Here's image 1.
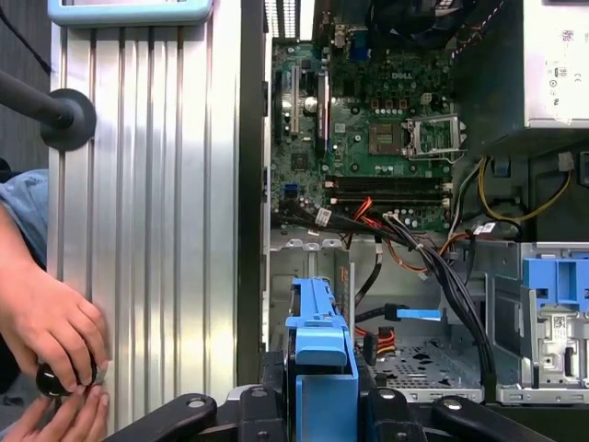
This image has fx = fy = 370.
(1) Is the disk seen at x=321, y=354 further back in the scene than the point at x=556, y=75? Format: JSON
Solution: {"estimate": false}
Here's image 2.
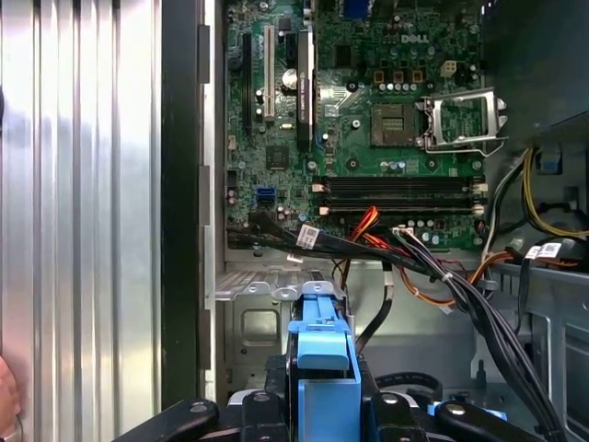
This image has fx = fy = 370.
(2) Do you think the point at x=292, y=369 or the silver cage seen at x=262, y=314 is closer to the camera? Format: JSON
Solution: {"estimate": "point at x=292, y=369"}
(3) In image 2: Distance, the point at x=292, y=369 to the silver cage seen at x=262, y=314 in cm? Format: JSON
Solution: {"estimate_cm": 22.9}
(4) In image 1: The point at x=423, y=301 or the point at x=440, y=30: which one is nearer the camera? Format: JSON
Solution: {"estimate": "point at x=440, y=30"}
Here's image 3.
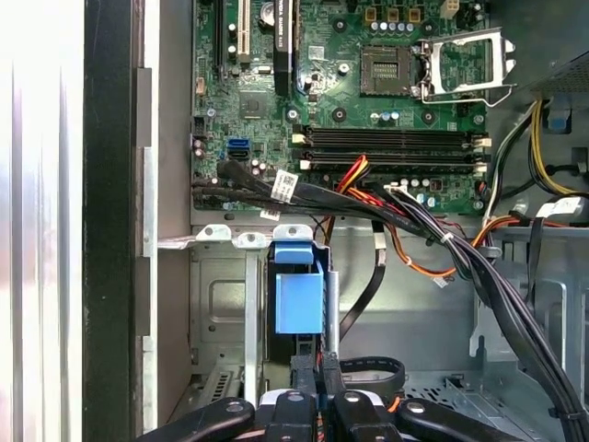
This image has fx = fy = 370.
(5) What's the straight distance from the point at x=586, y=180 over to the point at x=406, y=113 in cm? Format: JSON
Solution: {"estimate_cm": 17.3}
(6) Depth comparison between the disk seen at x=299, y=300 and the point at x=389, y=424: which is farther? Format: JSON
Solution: {"estimate": "disk seen at x=299, y=300"}
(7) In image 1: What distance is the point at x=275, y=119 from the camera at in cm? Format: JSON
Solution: {"estimate_cm": 47.1}
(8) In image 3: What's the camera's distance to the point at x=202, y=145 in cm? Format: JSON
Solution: {"estimate_cm": 29.4}
